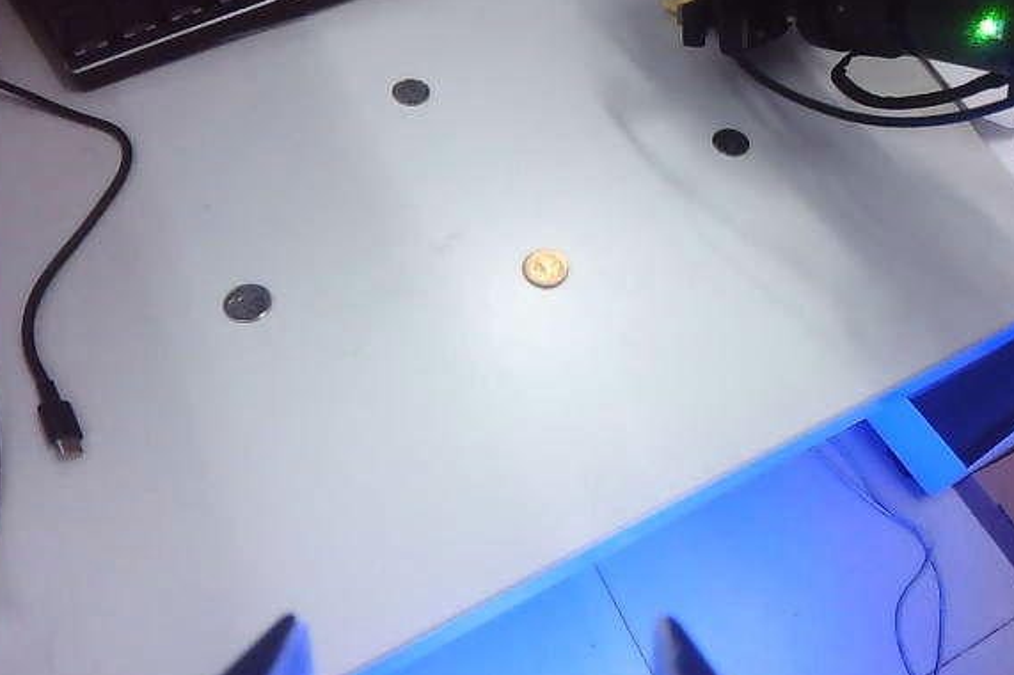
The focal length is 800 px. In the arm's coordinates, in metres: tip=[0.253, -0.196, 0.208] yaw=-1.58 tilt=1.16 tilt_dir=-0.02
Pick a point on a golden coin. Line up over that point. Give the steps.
Golden coin: at (544, 267)
Spot straight below the gripper: below the image
Error right in the image ~ 0.006 m
Error up in the image ~ 0.202 m
Image right, in the arm's axes = (cos(yaw), sin(yaw)) = (cos(-1.58), sin(-1.58)) = (-0.009, -1.000)
Image up, in the arm's axes = (-sin(yaw), cos(yaw)) = (1.000, -0.009)
Move = error right * image right + error up * image up = 0.006 * (-0.009, -1.000) + 0.202 * (1.000, -0.009) = (0.202, -0.008) m
New position = tip + move = (0.253, -0.196) + (0.202, -0.008) = (0.455, -0.204) m
Length of the move = sqrt(0.202**2 + (-0.008)**2) = 0.202 m
Lined up already (within 0.02 m)? 0.202 >= 0.02, so no
